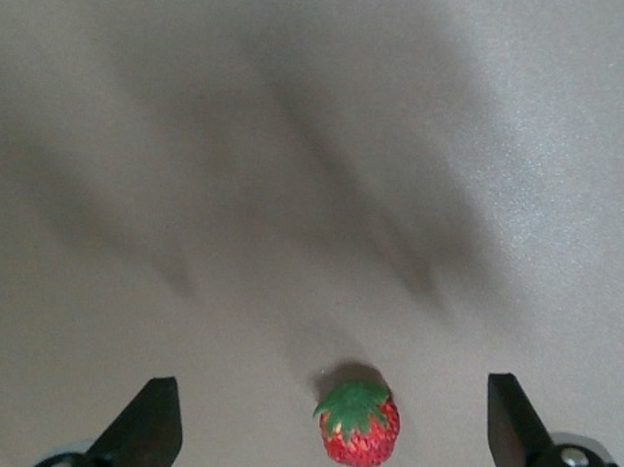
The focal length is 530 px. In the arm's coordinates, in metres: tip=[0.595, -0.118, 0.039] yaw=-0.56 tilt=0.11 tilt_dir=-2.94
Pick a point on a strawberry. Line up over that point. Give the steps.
Strawberry: at (359, 424)
Going straight down, the gripper lands at: (349, 345)
Gap right in the picture ≈ 0.006 m
Gap up in the picture ≈ -0.020 m
Picture right, in the arm's axes = (cos(yaw), sin(yaw)) = (cos(-0.56), sin(-0.56)) = (0.847, -0.531)
Picture up, in the arm's axes = (-sin(yaw), cos(yaw)) = (0.531, 0.847)
Move = gap right · picture right + gap up · picture up = 0.006 · (0.847, -0.531) + (-0.020) · (0.531, 0.847) = (-0.006, -0.020) m
Target = tip + move = (0.595, -0.118) + (-0.006, -0.020) = (0.589, -0.138) m
Length of the move = √((-0.006)² + (-0.020)²) = 0.021 m
Lined up to begin with (within 0.02 m)? 0.021 ≥ 0.02, so no
